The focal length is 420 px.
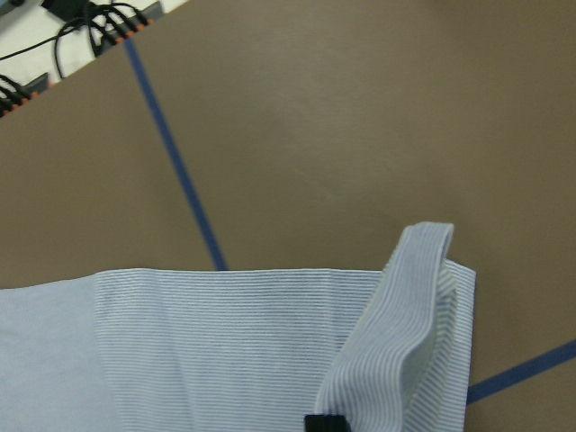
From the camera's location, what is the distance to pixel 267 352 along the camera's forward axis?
13.13 inches

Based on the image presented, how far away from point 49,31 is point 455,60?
549 millimetres

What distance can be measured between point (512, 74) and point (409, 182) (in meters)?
0.12

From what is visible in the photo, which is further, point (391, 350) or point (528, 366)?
point (528, 366)

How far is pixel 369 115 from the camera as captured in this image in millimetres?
351

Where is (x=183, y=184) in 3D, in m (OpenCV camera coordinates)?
(-0.097, -0.028, 0.379)

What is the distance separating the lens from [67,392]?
1.192 feet

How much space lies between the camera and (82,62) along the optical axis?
55.5 cm

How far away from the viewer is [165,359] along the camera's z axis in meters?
0.35

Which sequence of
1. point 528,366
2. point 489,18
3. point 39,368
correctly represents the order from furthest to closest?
point 39,368
point 489,18
point 528,366

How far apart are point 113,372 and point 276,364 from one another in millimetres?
142

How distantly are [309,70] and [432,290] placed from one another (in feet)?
0.76

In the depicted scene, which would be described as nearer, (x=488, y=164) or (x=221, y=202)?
(x=488, y=164)

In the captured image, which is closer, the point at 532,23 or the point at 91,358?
the point at 532,23

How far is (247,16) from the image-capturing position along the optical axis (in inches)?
15.63

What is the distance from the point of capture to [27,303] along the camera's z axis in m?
0.39

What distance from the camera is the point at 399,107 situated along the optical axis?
0.35 meters

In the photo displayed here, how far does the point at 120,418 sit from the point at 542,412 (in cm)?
32.2

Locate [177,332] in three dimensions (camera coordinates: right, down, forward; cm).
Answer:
(-9.4, 10.0, 35.2)

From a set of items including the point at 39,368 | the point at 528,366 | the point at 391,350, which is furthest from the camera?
the point at 39,368

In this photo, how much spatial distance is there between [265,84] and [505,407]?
1.049 feet

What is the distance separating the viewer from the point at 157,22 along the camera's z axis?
420mm

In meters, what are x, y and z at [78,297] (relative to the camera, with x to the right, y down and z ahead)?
(-0.192, 0.076, 0.379)
